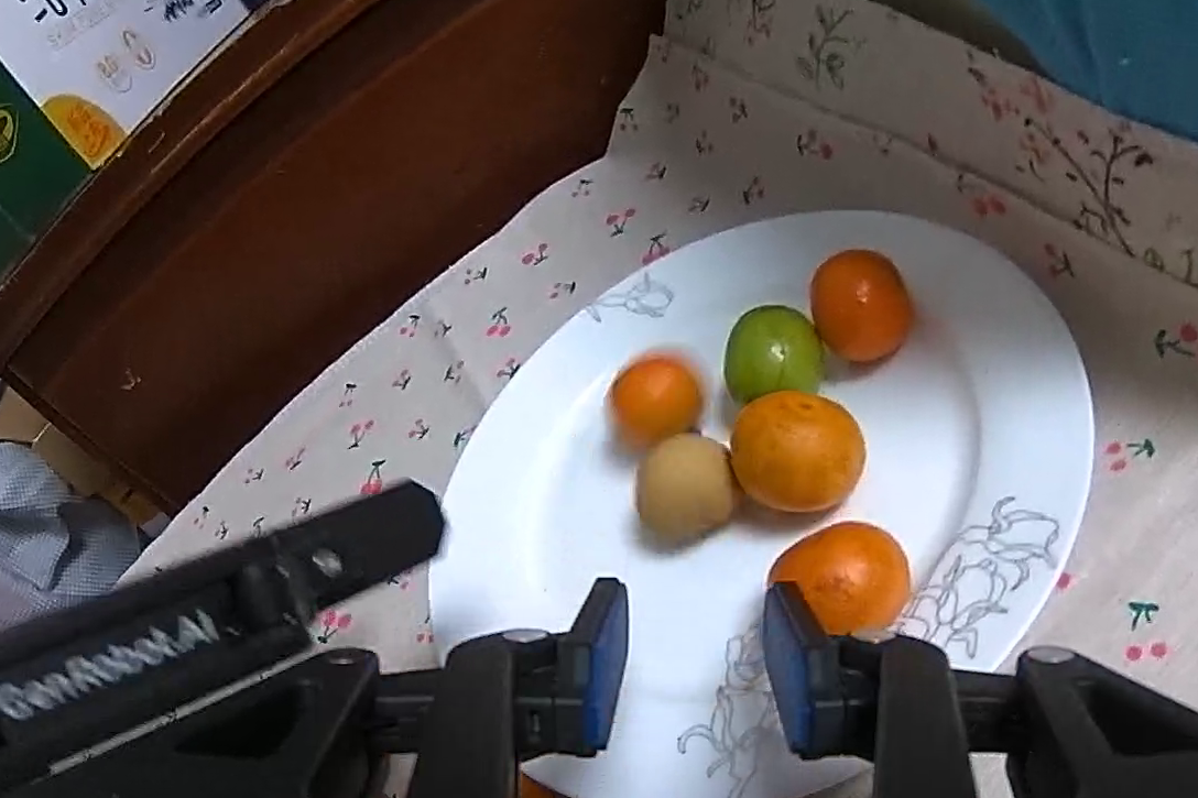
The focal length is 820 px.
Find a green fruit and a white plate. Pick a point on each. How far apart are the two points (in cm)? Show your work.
Green fruit: at (775, 349), depth ≈ 23.1 cm
White plate: at (977, 418), depth ≈ 21.1 cm
Gap in the image plane ≈ 5.6 cm
Depth gap = 23.1 − 21.1 = 2.0 cm
Total distance = √(gap in the image plane² + depth gap²) = √(5.6² + 2.0²) = 5.9 cm
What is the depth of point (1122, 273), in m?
0.189
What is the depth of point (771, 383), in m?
0.231
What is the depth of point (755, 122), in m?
0.313
